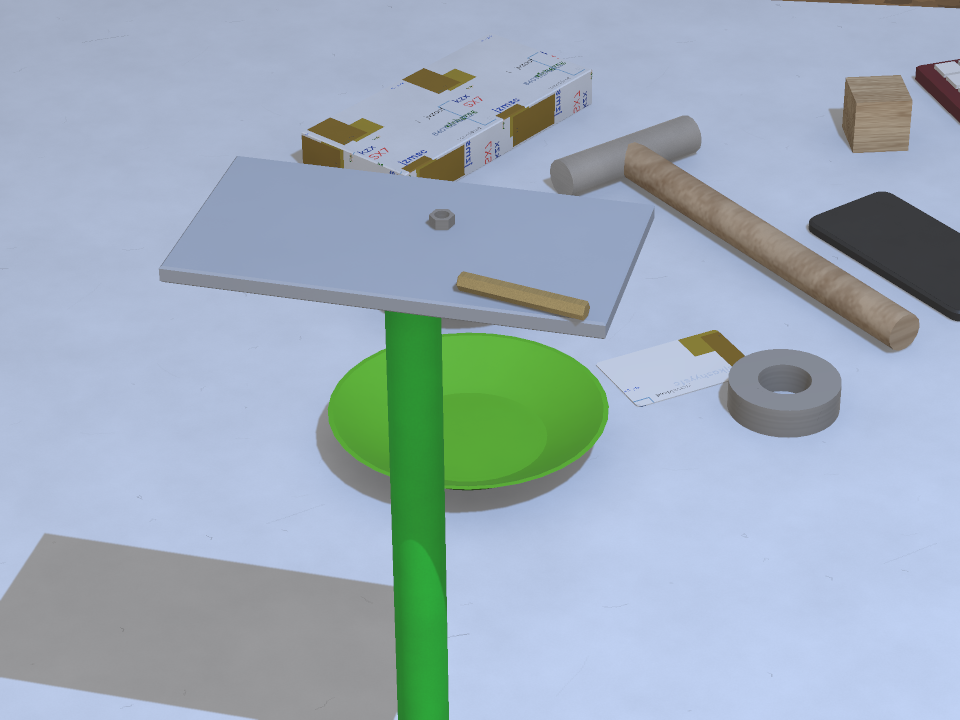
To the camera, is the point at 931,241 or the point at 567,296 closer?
the point at 567,296

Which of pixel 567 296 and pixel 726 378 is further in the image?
pixel 726 378

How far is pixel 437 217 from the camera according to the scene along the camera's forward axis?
1.174 metres

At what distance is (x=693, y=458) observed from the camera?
157.4 cm

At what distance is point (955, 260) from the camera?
5.719 ft

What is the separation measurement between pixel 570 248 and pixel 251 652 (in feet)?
1.226

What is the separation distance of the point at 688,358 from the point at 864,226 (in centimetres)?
19.3

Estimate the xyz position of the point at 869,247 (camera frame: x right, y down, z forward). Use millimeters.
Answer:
(252, -73, 1758)

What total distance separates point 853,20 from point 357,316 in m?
0.553

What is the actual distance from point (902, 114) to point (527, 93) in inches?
10.24

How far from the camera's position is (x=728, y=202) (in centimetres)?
177.4

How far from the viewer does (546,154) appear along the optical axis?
188.5cm

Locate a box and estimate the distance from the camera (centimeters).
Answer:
(453, 113), 187.7 centimeters

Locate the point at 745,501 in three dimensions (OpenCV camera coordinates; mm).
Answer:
(150, 80, 1537)

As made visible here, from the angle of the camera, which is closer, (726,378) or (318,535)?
(318,535)

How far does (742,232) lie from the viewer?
1752 mm

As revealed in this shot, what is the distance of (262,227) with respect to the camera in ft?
3.847

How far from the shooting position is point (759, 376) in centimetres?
161.6
